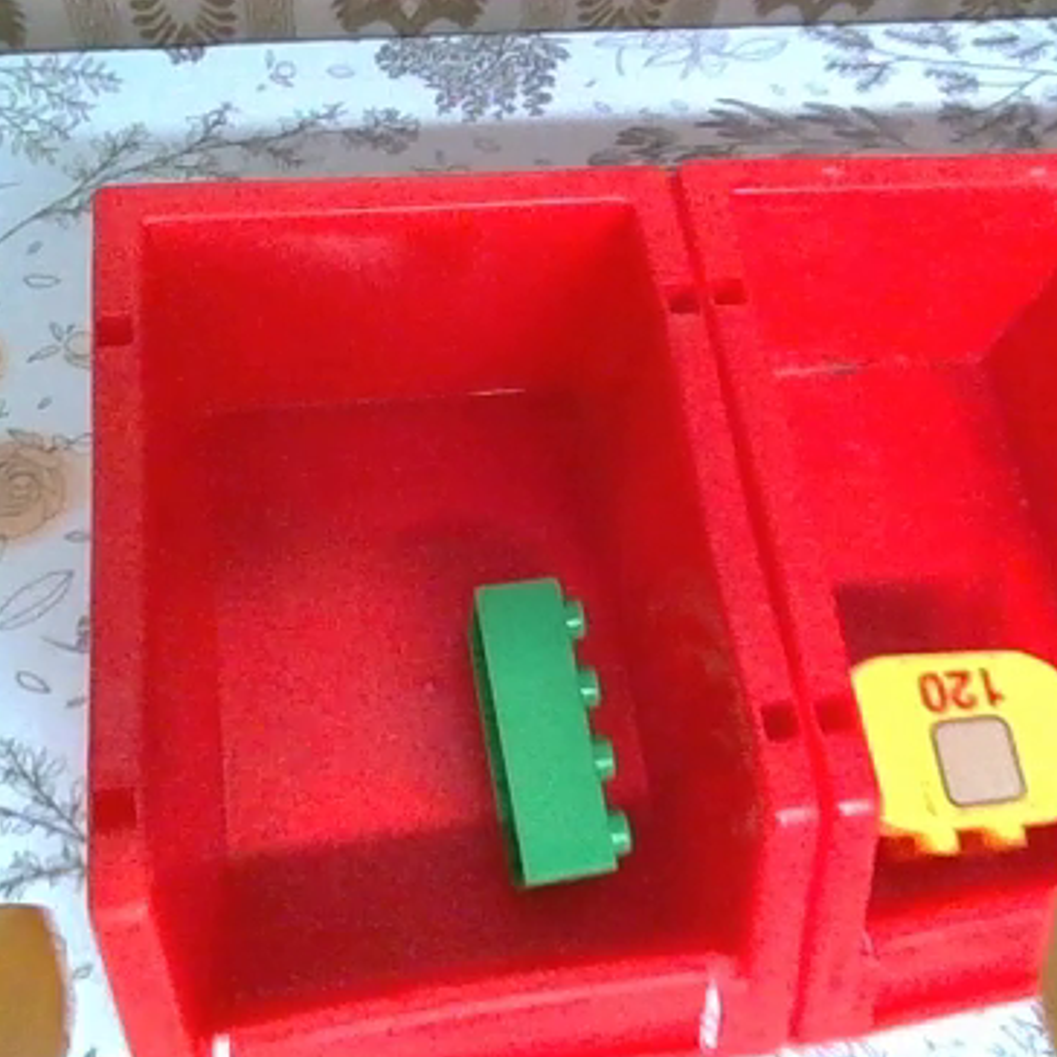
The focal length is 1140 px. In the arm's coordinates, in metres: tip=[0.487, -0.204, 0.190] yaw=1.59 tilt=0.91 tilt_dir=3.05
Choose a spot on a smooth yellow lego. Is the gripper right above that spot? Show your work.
Smooth yellow lego: at (980, 739)
Going straight down, the gripper lands at: (456, 1022)
Offset right in the image ≈ 0.114 m
Offset up in the image ≈ 0.057 m
Image right, in the arm's axes = (cos(yaw), sin(yaw)) = (cos(1.59), sin(1.59)) = (-0.019, 1.000)
Image up, in the arm's axes = (-sin(yaw), cos(yaw)) = (-1.000, -0.019)
Move = offset right * image right + offset up * image up = 0.114 * (-0.019, 1.000) + 0.057 * (-1.000, -0.019) = (-0.059, 0.113) m
New position = tip + move = (0.487, -0.204) + (-0.059, 0.113) = (0.428, -0.091) m
Length of the move = sqrt((-0.059)^2 + 0.113^2) = 0.127 m
Lined up (within 0.02 m)? 0.127 >= 0.02, so no
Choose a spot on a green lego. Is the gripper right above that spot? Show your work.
Green lego: at (567, 834)
Going straight down, the gripper lands at: (456, 1022)
Offset right in the image ≈ 0.023 m
Offset up in the image ≈ 0.036 m
Image right, in the arm's axes = (cos(yaw), sin(yaw)) = (cos(1.59), sin(1.59)) = (-0.019, 1.000)
Image up, in the arm's axes = (-sin(yaw), cos(yaw)) = (-1.000, -0.019)
Move = offset right * image right + offset up * image up = 0.023 * (-0.019, 1.000) + 0.036 * (-1.000, -0.019) = (-0.036, 0.022) m
New position = tip + move = (0.487, -0.204) + (-0.036, 0.022) = (0.451, -0.182) m
Length of the move = sqrt((-0.036)^2 + 0.022^2) = 0.042 m
Lined up (within 0.02 m)? 0.042 >= 0.02, so no
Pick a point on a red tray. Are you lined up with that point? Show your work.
Red tray: at (1014, 442)
Going straight down, the gripper lands at: (456, 1022)
Offset right in the image ≈ 0.155 m
Offset up in the image ≈ 0.149 m
Image right, in the arm's axes = (cos(yaw), sin(yaw)) = (cos(1.59), sin(1.59)) = (-0.019, 1.000)
Image up, in the arm's axes = (-sin(yaw), cos(yaw)) = (-1.000, -0.019)
Move = offset right * image right + offset up * image up = 0.155 * (-0.019, 1.000) + 0.149 * (-1.000, -0.019) = (-0.152, 0.152) m
New position = tip + move = (0.487, -0.204) + (-0.152, 0.152) = (0.335, -0.052) m
Length of the move = sqrt((-0.152)^2 + 0.152^2) = 0.215 m
Lined up (within 0.02 m)? 0.215 >= 0.02, so no
